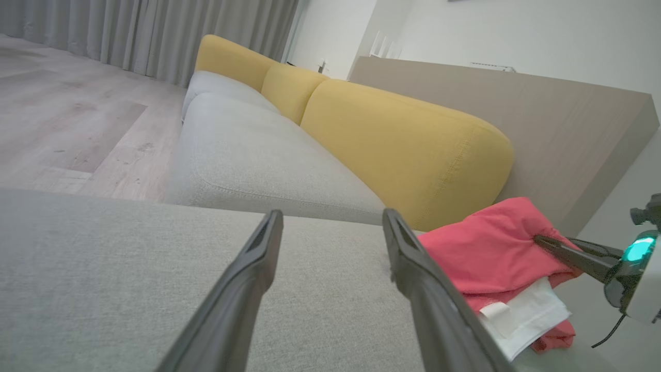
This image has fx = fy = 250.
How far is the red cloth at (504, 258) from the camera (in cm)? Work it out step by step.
Actual size ≈ 11.3 cm
Endpoints: (484, 209), (519, 293)
Apparent size = sqrt((519 - 484)^2 + (293 - 209)^2) = 91 px
Distance = focal length * actual size / apparent size = 250 * 11.3 / 91 = 31.0 cm
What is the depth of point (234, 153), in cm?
59.7
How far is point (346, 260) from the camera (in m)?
0.326
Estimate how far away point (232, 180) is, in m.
0.508
